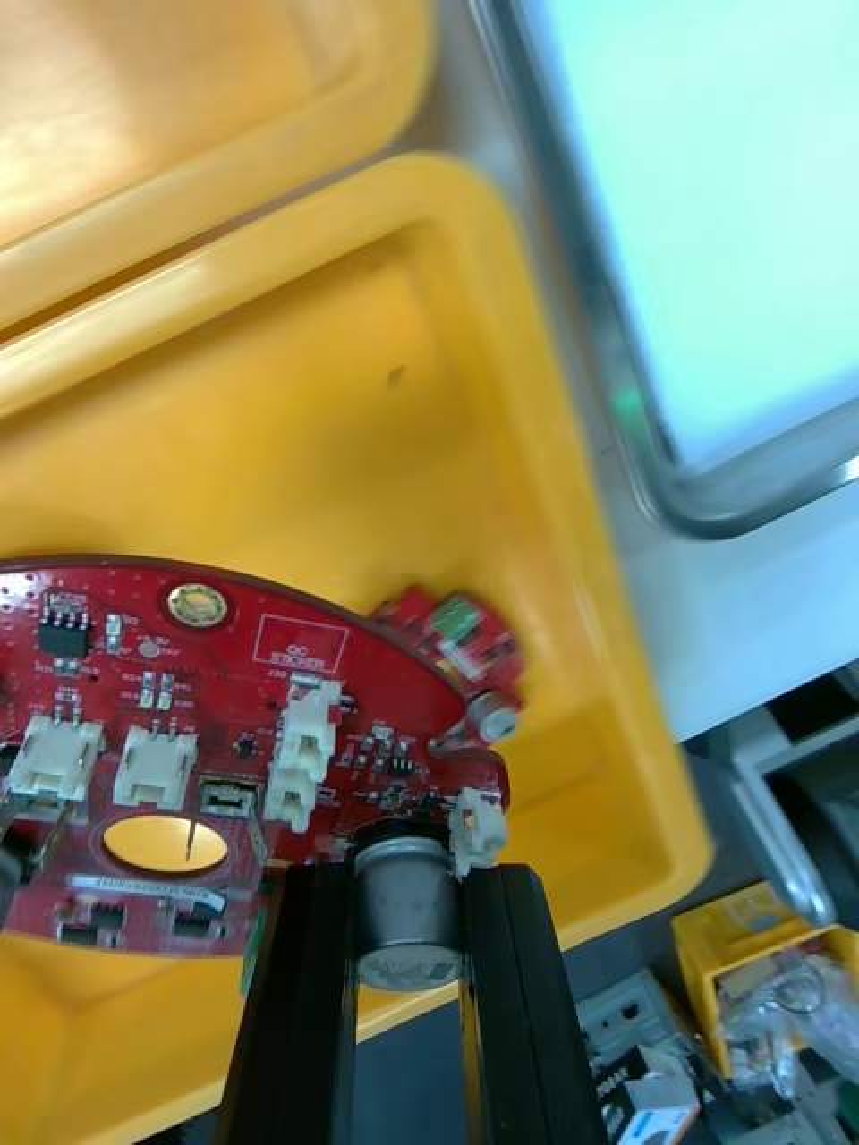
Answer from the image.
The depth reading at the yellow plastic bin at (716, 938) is 63.9 inches.
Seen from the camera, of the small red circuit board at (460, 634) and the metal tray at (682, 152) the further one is the small red circuit board.
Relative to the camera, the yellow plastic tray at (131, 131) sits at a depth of 8.1 inches.
